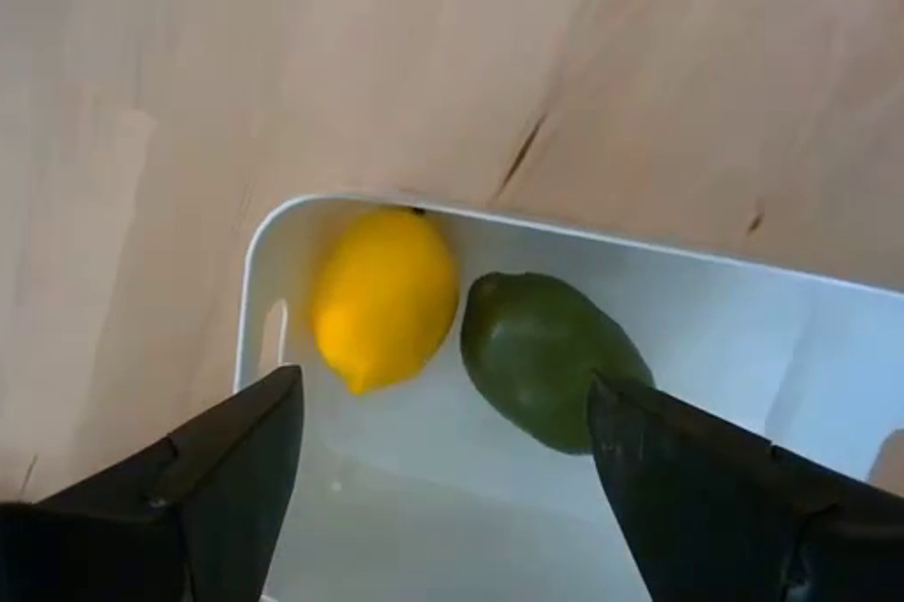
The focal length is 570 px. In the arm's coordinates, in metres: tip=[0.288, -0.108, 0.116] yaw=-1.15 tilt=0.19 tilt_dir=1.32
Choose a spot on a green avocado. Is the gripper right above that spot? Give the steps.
Green avocado: at (554, 356)
Going straight down, the gripper lands at: (443, 290)
Offset right in the image ~ 0.036 m
Offset up in the image ~ -0.017 m
Image right, in the arm's axes = (cos(yaw), sin(yaw)) = (cos(-1.15), sin(-1.15)) = (0.408, -0.913)
Image up, in the arm's axes = (-sin(yaw), cos(yaw)) = (0.913, 0.408)
Move = offset right * image right + offset up * image up = 0.036 * (0.408, -0.913) + (-0.017) * (0.913, 0.408) = (-0.001, -0.040) m
Target = tip + move = (0.288, -0.108) + (-0.001, -0.040) = (0.287, -0.148) m
Distance to move = sqrt((-0.001)**2 + (-0.040)**2) = 0.040 m
Lined up (within 0.02 m)? 0.040 >= 0.02, so no
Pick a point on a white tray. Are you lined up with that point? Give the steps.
White tray: at (795, 349)
Going straight down, the gripper lands at: (443, 290)
Offset right in the image ~ 0.133 m
Offset up in the image ~ -0.028 m
Image right, in the arm's axes = (cos(yaw), sin(yaw)) = (cos(-1.15), sin(-1.15)) = (0.408, -0.913)
Image up, in the arm's axes = (-sin(yaw), cos(yaw)) = (0.913, 0.408)
Move = offset right * image right + offset up * image up = 0.133 * (0.408, -0.913) + (-0.028) * (0.913, 0.408) = (0.029, -0.133) m
Target = tip + move = (0.288, -0.108) + (0.029, -0.133) = (0.317, -0.241) m
Distance to move = sqrt(0.029**2 + (-0.133)**2) = 0.136 m
Lined up (within 0.02 m)? 0.136 >= 0.02, so no
